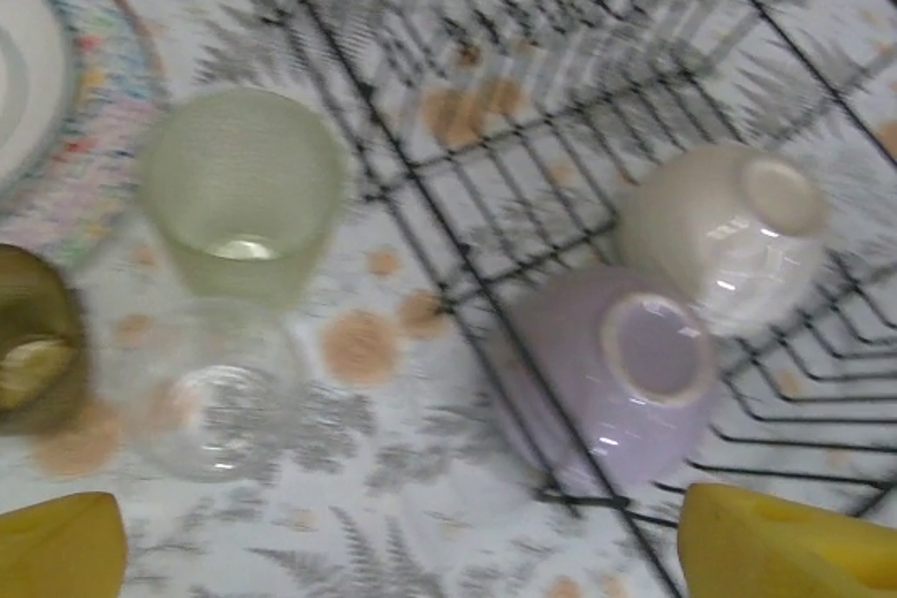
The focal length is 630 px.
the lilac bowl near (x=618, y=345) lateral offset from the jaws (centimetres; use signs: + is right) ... 9.8
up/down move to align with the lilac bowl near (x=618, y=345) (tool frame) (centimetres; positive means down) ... 6.9
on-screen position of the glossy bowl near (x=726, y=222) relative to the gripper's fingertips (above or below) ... above
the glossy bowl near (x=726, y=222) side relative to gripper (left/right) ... right
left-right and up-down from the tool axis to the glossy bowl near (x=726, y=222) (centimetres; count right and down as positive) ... (17.2, 3.7)
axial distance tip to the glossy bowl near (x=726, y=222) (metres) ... 0.234
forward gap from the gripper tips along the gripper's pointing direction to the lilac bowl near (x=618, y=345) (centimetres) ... 16.5
